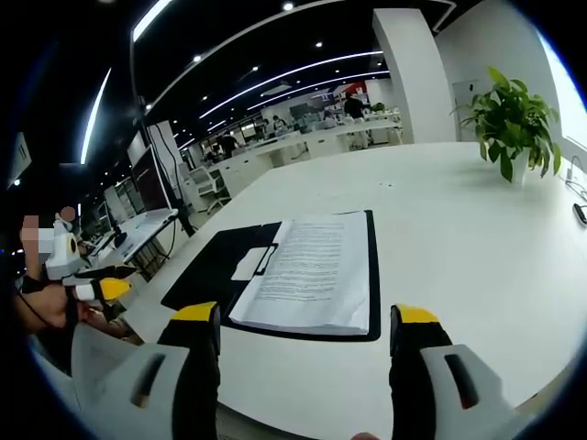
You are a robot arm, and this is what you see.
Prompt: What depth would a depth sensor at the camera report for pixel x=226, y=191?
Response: 3.23m

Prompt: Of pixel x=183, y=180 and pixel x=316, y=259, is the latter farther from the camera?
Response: no

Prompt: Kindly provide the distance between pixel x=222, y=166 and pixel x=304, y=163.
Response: 2.28m

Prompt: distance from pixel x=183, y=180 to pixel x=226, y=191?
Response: 1.00m

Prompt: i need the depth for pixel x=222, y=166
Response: 2.89m

